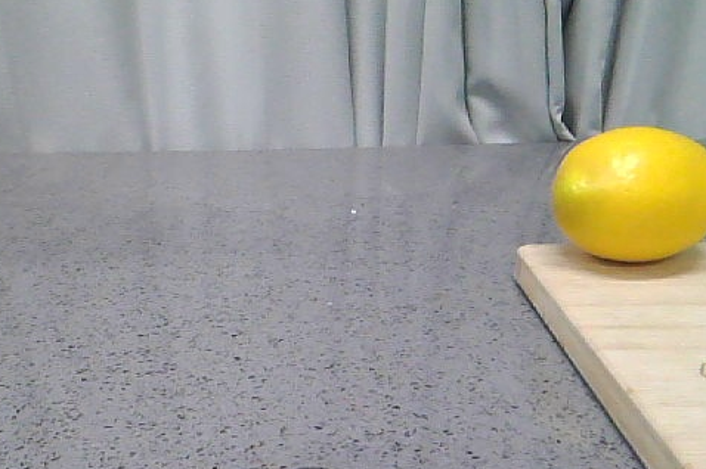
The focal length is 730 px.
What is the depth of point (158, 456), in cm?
26.3
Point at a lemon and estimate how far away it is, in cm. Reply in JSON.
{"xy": [638, 193], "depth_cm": 32.5}
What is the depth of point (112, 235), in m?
0.486
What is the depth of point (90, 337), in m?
0.350
